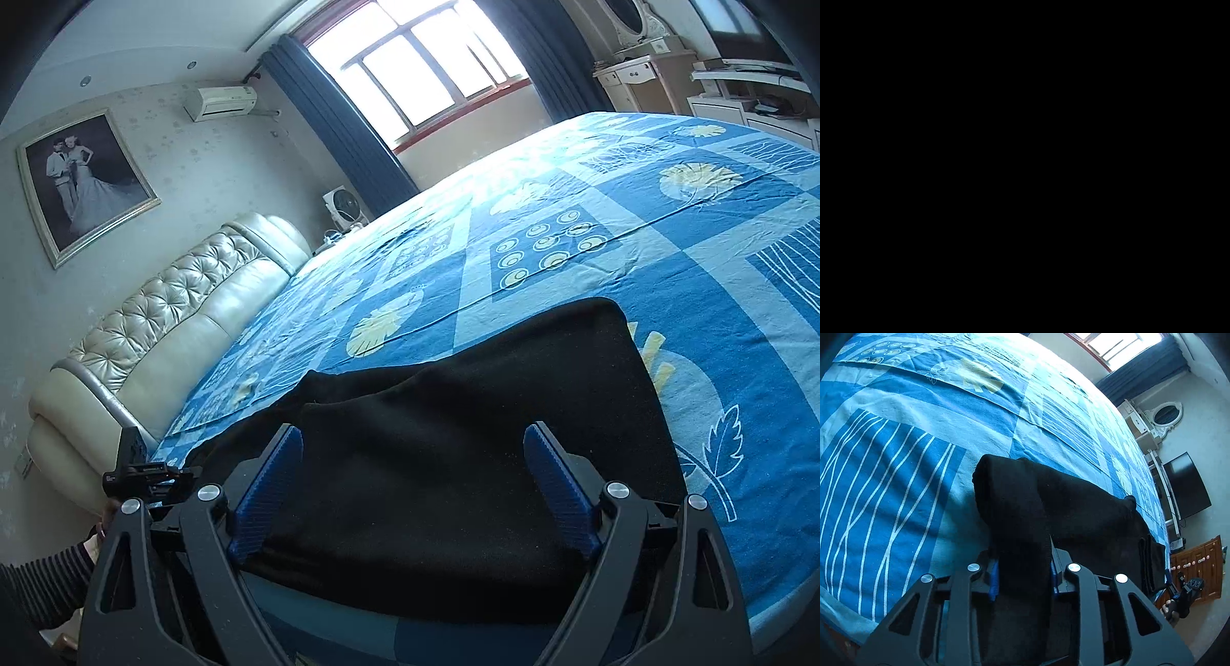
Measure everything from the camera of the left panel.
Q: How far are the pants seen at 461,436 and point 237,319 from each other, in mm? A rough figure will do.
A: About 1478 millimetres.
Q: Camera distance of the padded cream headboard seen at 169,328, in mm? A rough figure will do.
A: About 1061 millimetres from the camera.
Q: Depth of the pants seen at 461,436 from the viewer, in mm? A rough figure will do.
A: The depth is 159 millimetres.
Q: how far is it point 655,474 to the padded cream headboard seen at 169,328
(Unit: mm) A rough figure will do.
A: 1513 millimetres
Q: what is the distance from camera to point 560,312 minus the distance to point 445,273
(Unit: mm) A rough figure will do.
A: Close to -266 millimetres.
